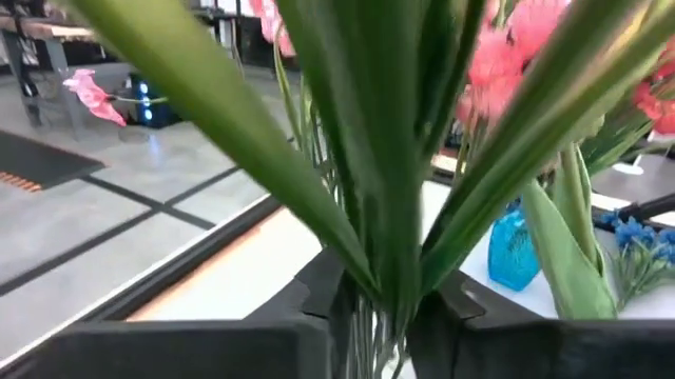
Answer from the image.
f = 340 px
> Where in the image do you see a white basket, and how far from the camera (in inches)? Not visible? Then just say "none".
none
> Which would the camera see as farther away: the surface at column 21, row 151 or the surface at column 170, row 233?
The surface at column 21, row 151
